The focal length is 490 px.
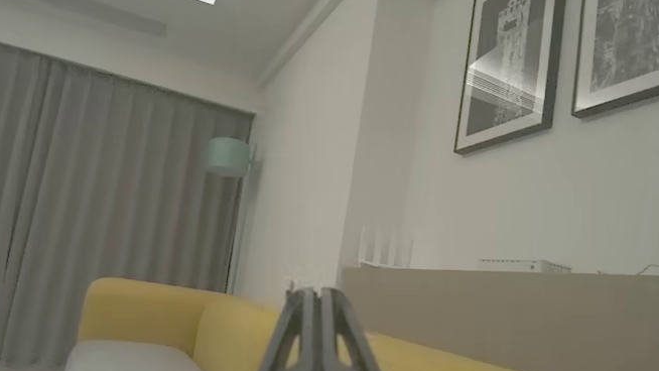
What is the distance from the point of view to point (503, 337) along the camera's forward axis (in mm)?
1105

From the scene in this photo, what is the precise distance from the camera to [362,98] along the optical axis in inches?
84.49

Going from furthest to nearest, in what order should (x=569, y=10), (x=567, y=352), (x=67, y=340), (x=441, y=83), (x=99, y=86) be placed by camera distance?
1. (x=99, y=86)
2. (x=67, y=340)
3. (x=441, y=83)
4. (x=569, y=10)
5. (x=567, y=352)

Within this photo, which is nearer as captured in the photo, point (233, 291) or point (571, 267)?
point (571, 267)

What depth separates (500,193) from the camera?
1.650 metres

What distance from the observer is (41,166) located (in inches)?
131.11

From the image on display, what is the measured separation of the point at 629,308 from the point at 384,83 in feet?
4.918

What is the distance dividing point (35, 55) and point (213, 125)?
50.41 inches

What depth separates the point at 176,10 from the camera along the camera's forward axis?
325.5 centimetres

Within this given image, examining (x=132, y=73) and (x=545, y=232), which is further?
(x=132, y=73)

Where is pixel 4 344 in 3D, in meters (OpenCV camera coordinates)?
(-2.141, 1.032, 3.023)

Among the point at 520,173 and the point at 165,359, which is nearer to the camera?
the point at 520,173

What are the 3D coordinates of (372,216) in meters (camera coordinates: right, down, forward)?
(0.177, 0.130, 2.044)

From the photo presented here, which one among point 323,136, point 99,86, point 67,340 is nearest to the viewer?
point 323,136

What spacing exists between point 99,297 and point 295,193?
4.020ft

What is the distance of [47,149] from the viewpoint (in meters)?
3.369

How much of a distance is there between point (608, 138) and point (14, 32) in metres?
3.591

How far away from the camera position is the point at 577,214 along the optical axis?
1350 mm

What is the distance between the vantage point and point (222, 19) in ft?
10.781

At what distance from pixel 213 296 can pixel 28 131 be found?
70.65 inches

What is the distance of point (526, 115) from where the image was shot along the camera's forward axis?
1585mm

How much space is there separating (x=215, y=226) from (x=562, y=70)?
2.783 metres

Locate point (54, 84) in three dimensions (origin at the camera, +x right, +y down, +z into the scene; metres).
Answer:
(-1.907, -0.701, 3.476)
